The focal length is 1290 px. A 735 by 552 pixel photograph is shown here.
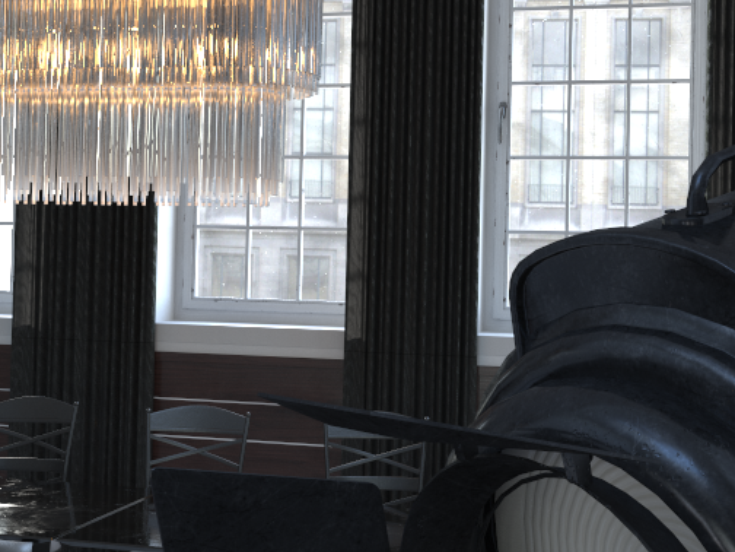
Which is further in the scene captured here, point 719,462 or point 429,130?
point 429,130

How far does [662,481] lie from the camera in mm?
545

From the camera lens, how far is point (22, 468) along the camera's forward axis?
5.08 meters

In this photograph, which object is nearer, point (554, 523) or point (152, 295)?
point (554, 523)

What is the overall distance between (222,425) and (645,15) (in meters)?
2.69

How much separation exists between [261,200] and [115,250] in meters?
2.16

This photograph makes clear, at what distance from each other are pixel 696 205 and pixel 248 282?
571 centimetres

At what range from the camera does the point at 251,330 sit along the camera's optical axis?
5.93 metres

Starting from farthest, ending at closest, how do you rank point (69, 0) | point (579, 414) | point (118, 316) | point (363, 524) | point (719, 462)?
point (118, 316), point (69, 0), point (363, 524), point (579, 414), point (719, 462)

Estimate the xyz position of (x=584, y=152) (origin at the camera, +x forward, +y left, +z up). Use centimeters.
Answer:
(593, -99, 57)

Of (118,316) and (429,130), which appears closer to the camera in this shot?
(429,130)

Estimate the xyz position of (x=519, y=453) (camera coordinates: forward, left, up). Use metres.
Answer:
(0.71, -0.08, -0.10)

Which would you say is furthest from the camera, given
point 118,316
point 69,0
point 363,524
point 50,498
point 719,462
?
point 118,316

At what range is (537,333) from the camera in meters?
0.67

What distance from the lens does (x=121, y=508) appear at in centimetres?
421

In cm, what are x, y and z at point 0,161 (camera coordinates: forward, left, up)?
(413, 118, 37)

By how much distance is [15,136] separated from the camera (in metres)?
4.06

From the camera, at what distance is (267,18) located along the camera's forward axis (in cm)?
393

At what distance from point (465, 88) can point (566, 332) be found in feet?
16.6

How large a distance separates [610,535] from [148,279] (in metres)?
5.43

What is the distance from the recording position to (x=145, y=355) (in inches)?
236

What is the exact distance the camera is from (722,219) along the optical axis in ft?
2.08

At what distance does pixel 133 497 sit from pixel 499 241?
230 cm
